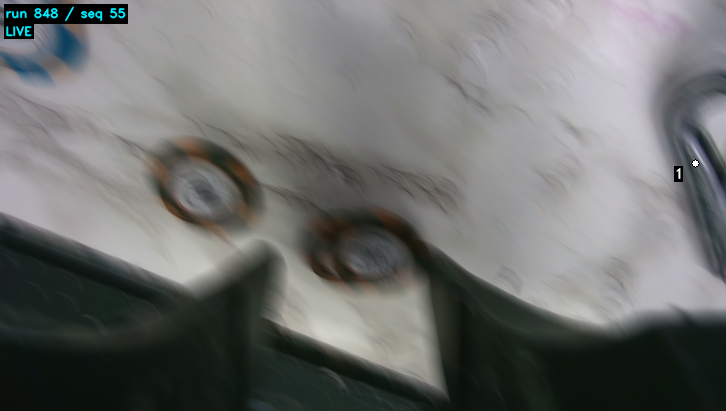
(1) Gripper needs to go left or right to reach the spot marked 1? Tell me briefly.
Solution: Right, judging by the image.
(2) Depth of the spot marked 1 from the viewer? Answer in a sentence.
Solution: Its depth is about 11.9 cm.
